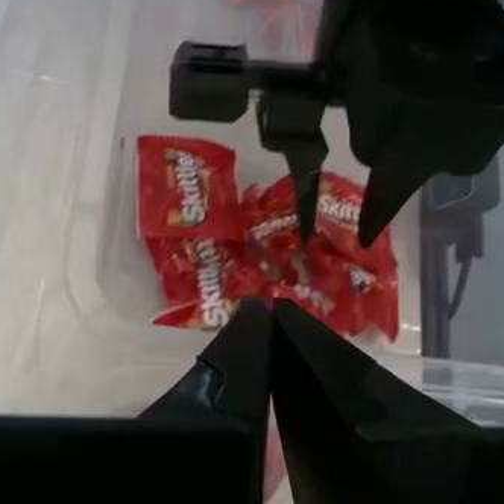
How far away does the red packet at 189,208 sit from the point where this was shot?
approx. 12.8 in
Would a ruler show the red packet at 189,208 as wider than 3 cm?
yes
